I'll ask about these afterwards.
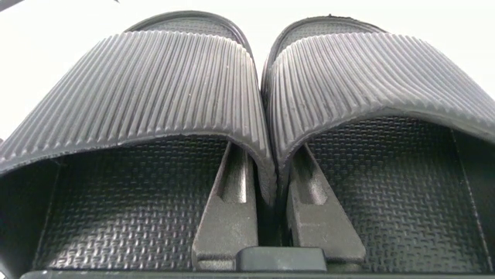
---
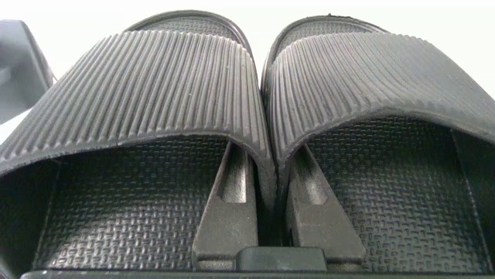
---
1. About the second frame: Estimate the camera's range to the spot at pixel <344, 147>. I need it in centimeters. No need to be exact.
10 centimeters or so.
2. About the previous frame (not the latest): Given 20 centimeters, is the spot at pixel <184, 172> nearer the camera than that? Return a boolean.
True
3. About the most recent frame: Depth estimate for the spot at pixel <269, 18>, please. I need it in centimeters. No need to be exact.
40 centimeters.
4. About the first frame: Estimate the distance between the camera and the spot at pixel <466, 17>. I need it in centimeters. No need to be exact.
36 centimeters or so.
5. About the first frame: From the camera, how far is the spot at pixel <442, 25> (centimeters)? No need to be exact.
About 36 centimeters.
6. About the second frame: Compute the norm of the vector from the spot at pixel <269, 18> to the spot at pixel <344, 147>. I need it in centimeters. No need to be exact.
That's roughly 36 centimeters.
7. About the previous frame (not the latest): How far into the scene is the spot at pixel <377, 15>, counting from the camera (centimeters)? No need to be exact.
Estimated at 39 centimeters.
